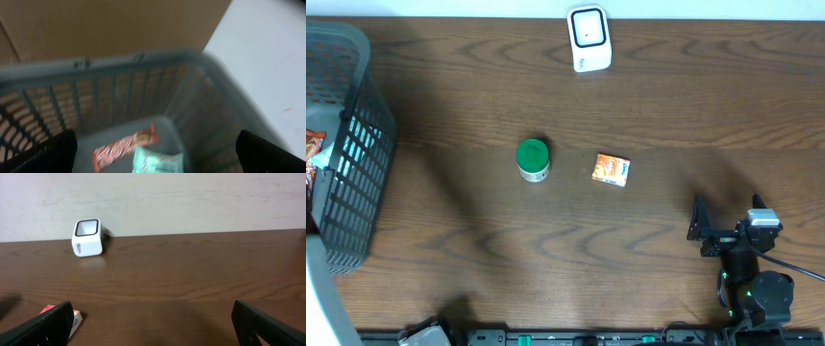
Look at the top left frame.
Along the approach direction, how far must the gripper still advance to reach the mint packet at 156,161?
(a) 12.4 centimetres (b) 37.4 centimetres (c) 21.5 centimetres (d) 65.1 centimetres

c

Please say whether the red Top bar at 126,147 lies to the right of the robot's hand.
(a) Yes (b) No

b

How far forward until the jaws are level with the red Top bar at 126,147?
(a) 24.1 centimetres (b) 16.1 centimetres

a

